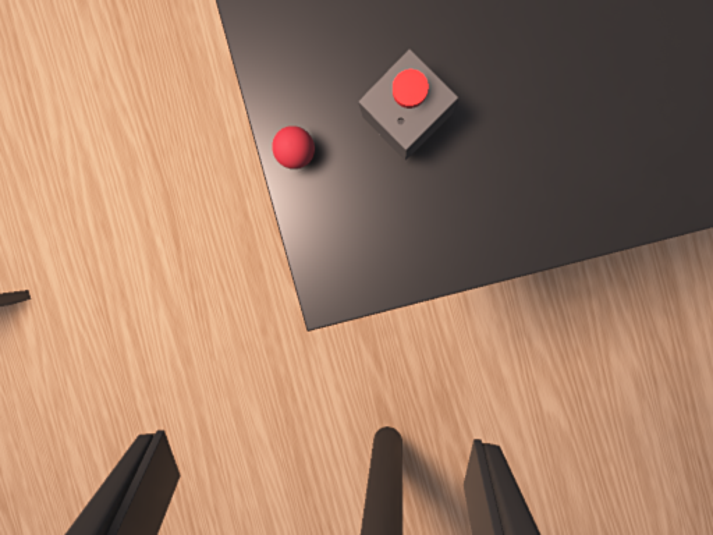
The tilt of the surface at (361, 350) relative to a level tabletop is 0°.
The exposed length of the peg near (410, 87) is 0.009 meters.
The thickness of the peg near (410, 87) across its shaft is 0.030 meters.
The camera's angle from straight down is 6°.
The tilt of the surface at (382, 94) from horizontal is 0°.
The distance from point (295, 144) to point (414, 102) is 0.111 meters.
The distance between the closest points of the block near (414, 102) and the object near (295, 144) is 0.052 meters.
